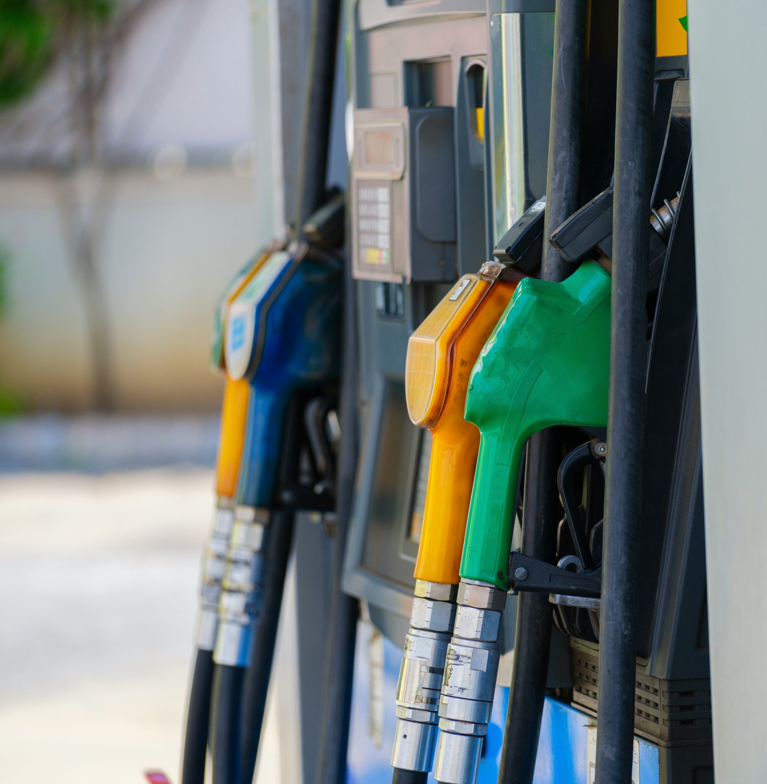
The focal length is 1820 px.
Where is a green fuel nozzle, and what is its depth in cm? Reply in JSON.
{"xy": [531, 397], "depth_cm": 143.4}
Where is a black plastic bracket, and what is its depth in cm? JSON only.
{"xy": [552, 578], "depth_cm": 145.4}
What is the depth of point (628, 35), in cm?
136.5
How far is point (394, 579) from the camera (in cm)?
187.9
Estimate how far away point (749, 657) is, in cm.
130.4
